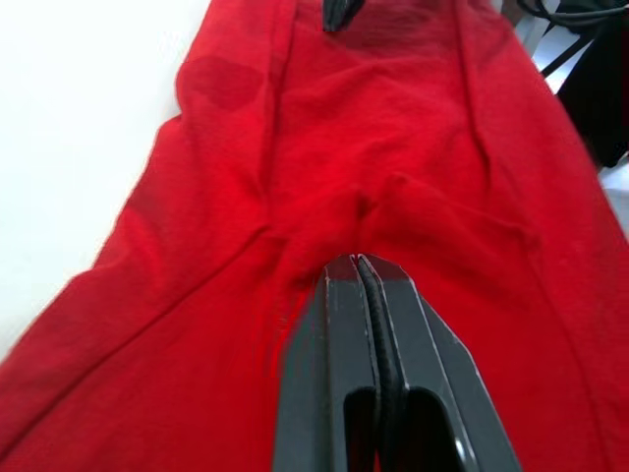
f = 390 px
extra camera distance point [231, 267] compared to point [432, 347] (m): 0.045
nearer to lens (point [409, 336] / point [253, 270]): point [409, 336]
viewer distance to point [411, 250] (m): 0.114
